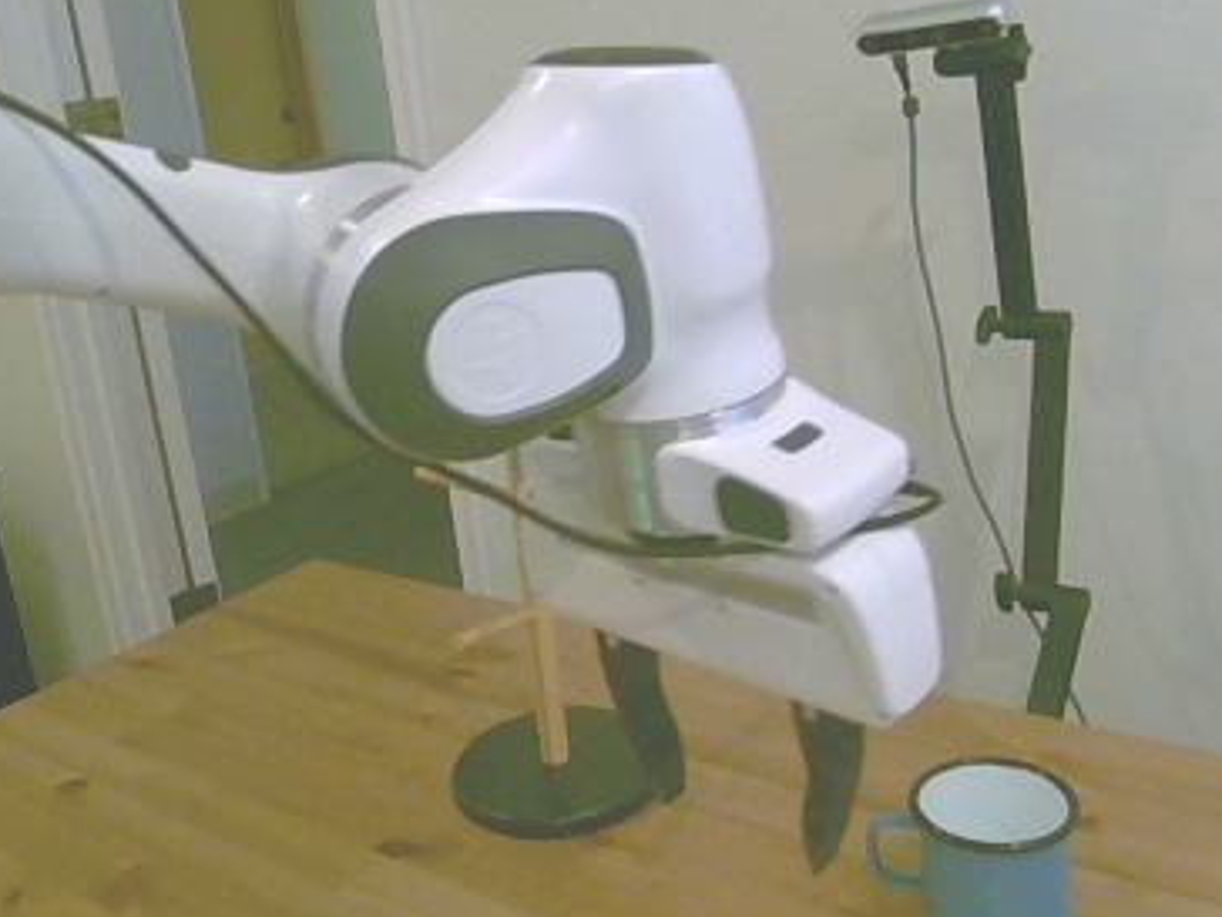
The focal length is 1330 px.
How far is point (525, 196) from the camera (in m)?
0.445
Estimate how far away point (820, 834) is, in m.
0.553
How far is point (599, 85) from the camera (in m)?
0.451
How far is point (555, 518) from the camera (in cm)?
59.3
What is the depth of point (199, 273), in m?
0.517
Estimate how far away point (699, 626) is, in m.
0.547
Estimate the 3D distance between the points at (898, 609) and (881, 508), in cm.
3.7
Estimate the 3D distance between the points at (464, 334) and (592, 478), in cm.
11.4
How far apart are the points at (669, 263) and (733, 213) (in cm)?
3.0
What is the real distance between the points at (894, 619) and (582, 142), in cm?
20.3
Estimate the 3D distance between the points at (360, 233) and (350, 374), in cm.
5.0
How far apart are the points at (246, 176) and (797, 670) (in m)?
0.290
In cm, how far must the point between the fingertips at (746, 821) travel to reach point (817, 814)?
6.2
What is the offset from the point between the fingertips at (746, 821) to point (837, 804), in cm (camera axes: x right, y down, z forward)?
2.9, -2.2, -5.0
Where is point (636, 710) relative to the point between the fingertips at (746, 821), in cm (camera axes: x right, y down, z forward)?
-5.0, -4.8, 1.0
